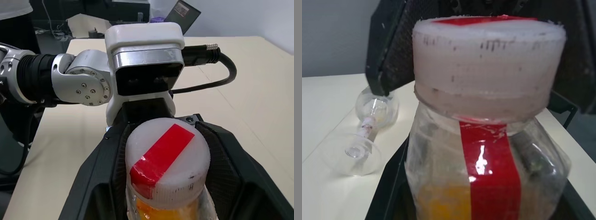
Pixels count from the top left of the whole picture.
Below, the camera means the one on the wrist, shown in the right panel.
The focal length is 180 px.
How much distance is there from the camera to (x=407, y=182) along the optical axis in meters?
0.06

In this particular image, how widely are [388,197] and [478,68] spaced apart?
0.05 m

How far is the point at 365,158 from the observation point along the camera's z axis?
0.26 metres

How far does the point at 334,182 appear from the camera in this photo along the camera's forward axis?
0.768ft

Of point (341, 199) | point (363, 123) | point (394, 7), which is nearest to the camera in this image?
point (394, 7)

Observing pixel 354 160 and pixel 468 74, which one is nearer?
pixel 468 74

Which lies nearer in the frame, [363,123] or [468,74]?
[468,74]

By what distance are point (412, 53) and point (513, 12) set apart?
2.23 inches

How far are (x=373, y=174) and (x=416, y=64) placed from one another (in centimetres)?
22.2

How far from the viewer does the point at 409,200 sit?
6.2 cm

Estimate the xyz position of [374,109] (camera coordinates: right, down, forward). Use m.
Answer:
(-0.137, -0.004, 0.333)

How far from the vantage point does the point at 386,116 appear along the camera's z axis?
0.34m

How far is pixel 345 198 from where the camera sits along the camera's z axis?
0.705 ft

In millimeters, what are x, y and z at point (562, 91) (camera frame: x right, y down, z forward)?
(38, -7, 61)

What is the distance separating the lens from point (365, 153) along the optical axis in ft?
0.86

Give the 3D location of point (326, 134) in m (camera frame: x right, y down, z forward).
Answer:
(-0.219, 0.040, 0.322)

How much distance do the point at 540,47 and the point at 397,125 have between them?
29.6cm

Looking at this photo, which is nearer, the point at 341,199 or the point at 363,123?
the point at 341,199

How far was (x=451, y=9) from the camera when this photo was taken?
0.265ft

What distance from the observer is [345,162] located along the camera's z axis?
0.25 meters

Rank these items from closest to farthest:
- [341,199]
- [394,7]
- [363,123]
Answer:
[394,7] < [341,199] < [363,123]

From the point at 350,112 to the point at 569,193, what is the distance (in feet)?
1.32
